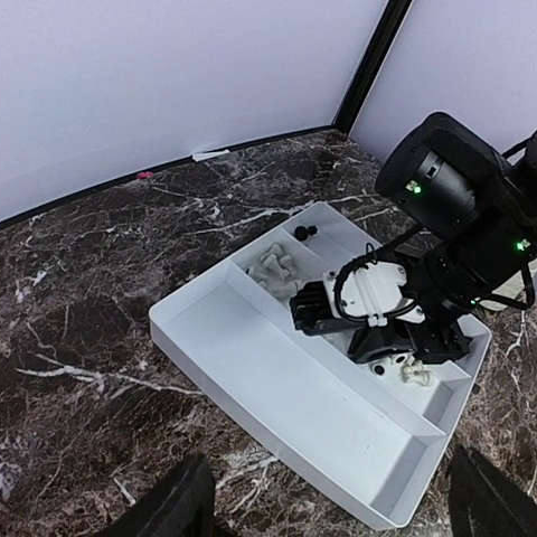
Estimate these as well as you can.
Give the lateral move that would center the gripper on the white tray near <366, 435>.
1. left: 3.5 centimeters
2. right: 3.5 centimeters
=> 2. right: 3.5 centimeters
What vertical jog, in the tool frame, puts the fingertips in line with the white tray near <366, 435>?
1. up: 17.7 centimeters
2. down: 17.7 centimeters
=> 2. down: 17.7 centimeters
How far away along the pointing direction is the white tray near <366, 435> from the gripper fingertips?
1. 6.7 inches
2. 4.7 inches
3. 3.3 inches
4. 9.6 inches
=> 1. 6.7 inches
